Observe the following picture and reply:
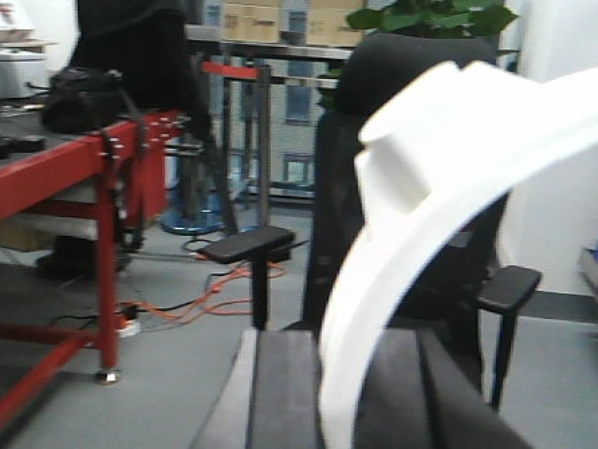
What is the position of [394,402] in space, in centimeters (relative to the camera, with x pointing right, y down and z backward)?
(1.3, 2.4, -9.2)

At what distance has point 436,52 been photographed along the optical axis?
1534 mm

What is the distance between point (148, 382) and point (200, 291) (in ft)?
2.065

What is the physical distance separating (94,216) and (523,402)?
1374 mm

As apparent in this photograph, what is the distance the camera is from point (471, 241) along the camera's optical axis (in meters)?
1.542

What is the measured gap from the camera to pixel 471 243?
1542mm

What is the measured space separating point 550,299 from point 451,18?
44.46 inches

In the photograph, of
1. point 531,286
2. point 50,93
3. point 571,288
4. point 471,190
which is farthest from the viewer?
point 571,288

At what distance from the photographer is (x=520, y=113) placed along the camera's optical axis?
0.085m

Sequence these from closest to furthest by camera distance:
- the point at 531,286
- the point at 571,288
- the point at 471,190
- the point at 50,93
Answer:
the point at 471,190
the point at 531,286
the point at 50,93
the point at 571,288

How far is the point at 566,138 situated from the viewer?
0.262 ft

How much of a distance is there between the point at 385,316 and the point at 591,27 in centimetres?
242.4

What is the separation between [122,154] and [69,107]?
0.194m

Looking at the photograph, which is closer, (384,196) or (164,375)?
(384,196)

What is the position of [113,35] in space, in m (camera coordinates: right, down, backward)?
(-0.562, -0.576, -2.070)

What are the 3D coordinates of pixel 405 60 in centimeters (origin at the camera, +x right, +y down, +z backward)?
(24.6, -37.7, -152.8)

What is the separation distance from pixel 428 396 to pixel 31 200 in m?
1.578

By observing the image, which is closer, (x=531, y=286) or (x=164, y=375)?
(x=531, y=286)

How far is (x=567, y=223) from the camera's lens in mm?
2380

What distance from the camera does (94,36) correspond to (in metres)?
2.079

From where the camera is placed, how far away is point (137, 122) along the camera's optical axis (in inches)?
80.28

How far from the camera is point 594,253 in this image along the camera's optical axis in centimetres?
227.0

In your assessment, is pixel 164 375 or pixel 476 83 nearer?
pixel 476 83
